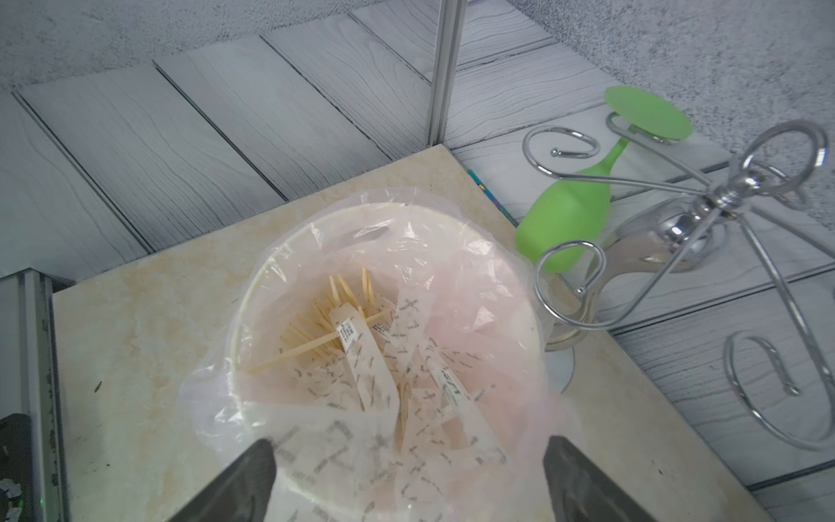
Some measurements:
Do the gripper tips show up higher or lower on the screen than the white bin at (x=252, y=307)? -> lower
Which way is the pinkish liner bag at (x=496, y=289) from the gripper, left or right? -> right
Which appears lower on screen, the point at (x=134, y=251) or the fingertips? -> the fingertips
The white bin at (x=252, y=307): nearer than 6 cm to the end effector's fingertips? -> no
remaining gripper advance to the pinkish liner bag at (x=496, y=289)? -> 12.3 cm
